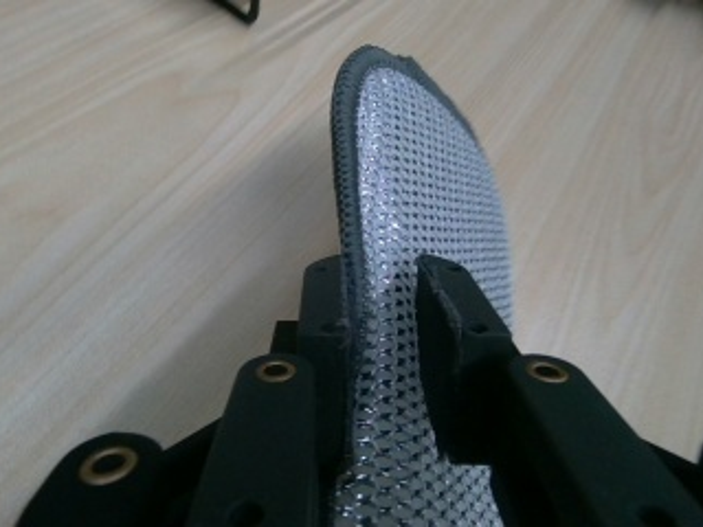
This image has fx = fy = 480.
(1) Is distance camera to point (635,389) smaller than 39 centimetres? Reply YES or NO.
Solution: YES
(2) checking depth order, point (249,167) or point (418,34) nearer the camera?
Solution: point (249,167)
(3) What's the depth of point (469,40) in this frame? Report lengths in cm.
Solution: roughly 24.7 centimetres
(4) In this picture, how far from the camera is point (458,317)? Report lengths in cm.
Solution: roughly 8.0 centimetres
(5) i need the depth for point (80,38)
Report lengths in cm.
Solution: roughly 17.7 centimetres
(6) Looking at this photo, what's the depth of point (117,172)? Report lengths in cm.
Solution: roughly 15.5 centimetres
